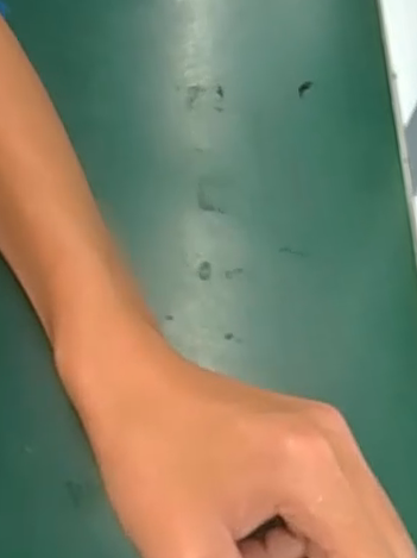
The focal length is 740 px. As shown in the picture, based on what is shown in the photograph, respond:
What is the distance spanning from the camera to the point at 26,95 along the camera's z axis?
32.4cm

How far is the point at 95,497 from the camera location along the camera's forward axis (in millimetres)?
322

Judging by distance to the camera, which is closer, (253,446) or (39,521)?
(253,446)

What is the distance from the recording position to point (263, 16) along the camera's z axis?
40.9cm

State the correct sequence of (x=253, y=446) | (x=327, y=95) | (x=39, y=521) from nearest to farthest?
(x=253, y=446) → (x=39, y=521) → (x=327, y=95)

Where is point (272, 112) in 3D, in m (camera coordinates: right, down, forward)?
(0.035, -0.090, 0.388)

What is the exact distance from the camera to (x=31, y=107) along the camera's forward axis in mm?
325

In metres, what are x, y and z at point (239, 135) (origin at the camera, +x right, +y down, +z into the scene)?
(0.016, -0.077, 0.386)

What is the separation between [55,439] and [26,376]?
0.03m

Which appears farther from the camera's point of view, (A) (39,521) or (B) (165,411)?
(A) (39,521)

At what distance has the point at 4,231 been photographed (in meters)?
0.33

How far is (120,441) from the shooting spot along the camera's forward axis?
0.906ft

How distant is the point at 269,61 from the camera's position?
396 millimetres

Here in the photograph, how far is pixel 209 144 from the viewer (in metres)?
0.38

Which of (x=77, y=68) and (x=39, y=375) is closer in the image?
(x=39, y=375)

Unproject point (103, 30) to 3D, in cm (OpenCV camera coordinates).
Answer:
(-6.1, -14.3, 41.0)

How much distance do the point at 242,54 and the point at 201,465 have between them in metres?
0.23

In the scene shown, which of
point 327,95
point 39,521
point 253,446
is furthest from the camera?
point 327,95

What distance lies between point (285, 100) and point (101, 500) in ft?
0.70

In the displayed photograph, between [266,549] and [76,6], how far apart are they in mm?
302

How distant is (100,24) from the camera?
1.349 ft

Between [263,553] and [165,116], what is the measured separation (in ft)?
0.69

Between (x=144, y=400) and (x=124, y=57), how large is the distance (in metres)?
0.21
